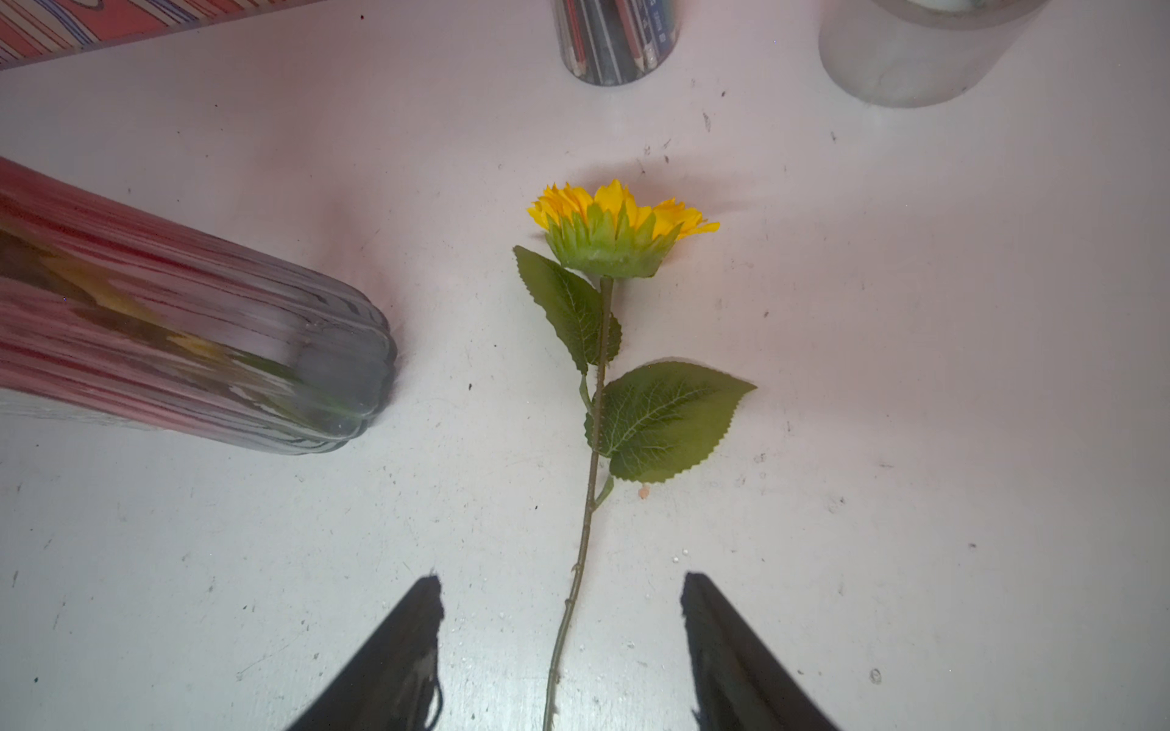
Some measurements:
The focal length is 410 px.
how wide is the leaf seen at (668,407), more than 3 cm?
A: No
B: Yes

B

